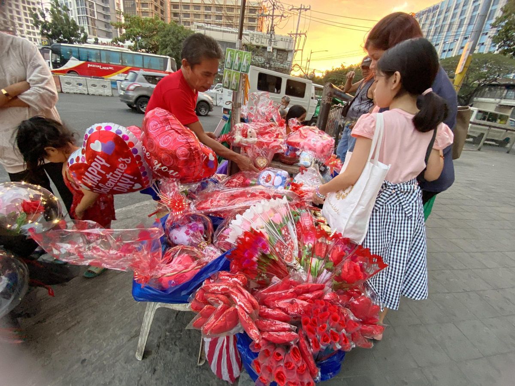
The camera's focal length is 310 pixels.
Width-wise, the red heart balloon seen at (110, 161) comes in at 35.3 centimeters.
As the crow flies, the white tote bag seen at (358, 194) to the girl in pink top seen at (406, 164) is 27.0 centimeters.
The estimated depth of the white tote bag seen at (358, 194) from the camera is 127.9 centimeters.
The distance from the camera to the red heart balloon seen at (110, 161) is 135.5 centimeters.
